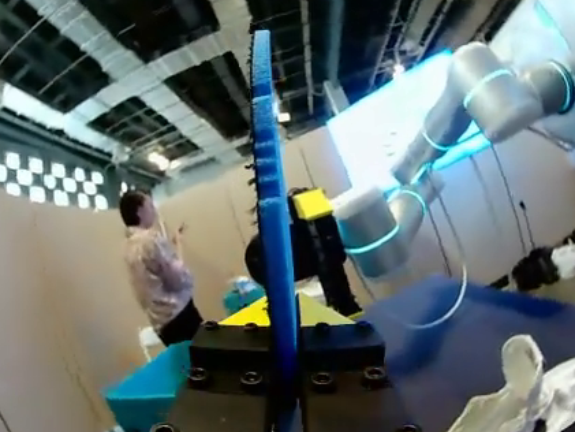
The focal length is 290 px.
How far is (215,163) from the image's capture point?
6.95m

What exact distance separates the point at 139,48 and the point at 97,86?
42.74 inches

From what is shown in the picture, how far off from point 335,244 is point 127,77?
5.24 m

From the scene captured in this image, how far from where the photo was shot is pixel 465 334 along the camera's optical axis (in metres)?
0.52

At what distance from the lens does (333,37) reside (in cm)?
494.7

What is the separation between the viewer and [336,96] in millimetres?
6100

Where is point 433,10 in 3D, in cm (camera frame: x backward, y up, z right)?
(-428.9, 417.0, 307.1)

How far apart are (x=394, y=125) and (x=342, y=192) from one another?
0.76m

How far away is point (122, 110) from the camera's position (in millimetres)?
4937

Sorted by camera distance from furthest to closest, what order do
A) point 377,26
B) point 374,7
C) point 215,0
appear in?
point 377,26, point 374,7, point 215,0

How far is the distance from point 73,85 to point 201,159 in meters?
3.71

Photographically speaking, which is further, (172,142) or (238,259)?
(172,142)

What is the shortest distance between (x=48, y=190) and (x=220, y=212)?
175.43 inches

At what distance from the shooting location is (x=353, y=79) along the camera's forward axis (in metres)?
6.27

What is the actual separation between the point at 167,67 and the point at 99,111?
1.68 m

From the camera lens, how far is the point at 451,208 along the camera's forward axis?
2072mm

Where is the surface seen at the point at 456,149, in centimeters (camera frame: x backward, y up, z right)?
(-144.9, 36.3, 99.2)

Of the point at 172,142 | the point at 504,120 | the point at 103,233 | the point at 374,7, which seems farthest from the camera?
the point at 172,142

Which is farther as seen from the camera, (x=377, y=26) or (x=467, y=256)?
(x=377, y=26)

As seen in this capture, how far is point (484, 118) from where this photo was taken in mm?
394

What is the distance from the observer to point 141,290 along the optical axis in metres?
1.40

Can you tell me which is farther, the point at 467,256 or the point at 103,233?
the point at 103,233

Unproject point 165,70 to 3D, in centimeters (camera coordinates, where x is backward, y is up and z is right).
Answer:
(-426.3, 248.5, -215.5)
